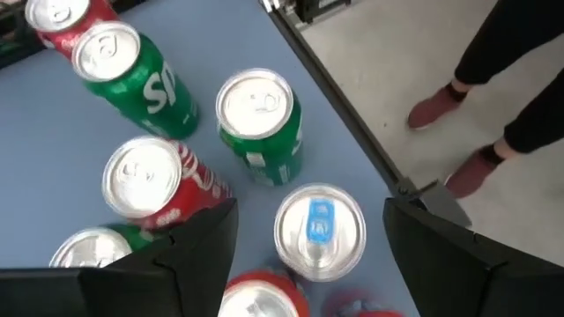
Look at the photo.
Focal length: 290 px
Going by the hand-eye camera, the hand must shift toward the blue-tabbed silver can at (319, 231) down.
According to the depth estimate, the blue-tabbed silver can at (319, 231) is 6 in from the camera.
